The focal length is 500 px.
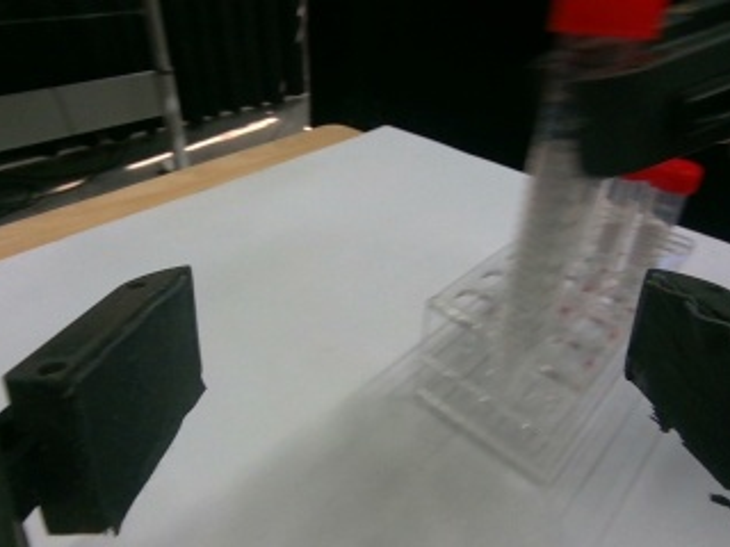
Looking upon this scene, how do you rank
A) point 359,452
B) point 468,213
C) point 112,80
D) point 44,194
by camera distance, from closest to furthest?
point 359,452, point 468,213, point 112,80, point 44,194

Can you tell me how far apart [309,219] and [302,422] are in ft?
0.715

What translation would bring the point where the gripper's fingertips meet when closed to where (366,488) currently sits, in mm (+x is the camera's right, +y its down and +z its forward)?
(-10, 95, 123)

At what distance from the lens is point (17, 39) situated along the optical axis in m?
1.616

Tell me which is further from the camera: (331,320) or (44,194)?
(44,194)

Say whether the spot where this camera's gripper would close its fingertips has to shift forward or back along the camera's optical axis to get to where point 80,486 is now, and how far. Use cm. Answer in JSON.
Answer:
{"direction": "back", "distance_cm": 4.8}

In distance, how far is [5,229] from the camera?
449 millimetres

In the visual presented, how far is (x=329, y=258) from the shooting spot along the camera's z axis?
39.4cm

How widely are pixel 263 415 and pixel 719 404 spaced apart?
0.230 meters

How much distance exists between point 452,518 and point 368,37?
130.2cm

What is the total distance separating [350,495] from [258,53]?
2475 mm

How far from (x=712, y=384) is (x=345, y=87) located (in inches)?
58.54

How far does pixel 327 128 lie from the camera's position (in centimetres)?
68.5

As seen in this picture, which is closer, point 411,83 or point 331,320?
point 331,320

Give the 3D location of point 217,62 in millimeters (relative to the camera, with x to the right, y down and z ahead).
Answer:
(-665, -953, 2235)

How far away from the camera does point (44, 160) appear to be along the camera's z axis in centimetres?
193.8

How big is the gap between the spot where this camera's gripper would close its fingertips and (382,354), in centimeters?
20.1

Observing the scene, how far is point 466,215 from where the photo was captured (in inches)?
18.02

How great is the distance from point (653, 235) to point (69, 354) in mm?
273

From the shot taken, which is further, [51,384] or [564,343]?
[564,343]

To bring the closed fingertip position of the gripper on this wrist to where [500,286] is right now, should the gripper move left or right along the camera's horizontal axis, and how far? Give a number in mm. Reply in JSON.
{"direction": "right", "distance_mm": 60}

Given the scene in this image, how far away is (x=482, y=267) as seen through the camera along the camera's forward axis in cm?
26.6

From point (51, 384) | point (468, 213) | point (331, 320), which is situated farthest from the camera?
point (468, 213)

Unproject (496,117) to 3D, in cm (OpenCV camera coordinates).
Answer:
(29.7, -35.4, 112.0)

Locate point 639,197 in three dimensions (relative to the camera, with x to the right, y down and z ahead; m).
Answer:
(0.144, -0.040, 0.257)

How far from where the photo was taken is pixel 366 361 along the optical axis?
305mm

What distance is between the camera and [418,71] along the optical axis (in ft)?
4.046
